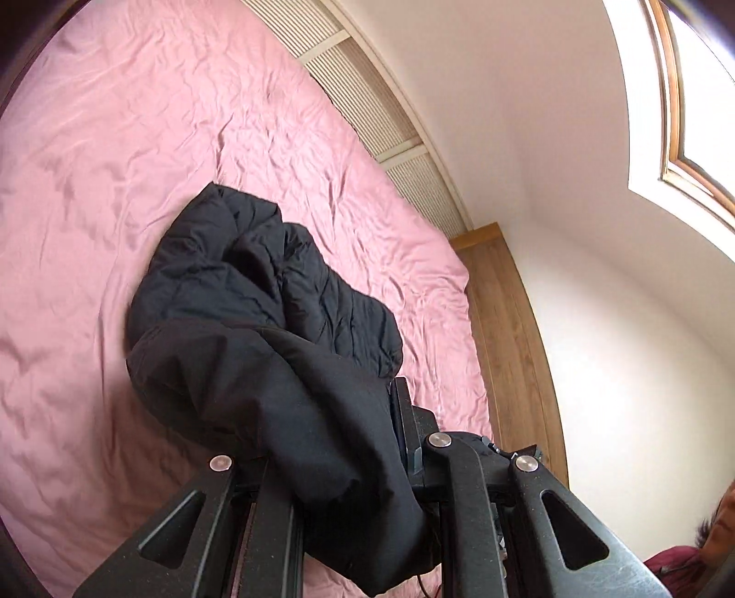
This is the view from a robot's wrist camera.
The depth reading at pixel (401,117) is four feet.
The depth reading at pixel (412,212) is four feet.
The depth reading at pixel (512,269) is five feet.
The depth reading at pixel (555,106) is three feet.
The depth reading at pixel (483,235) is six feet.
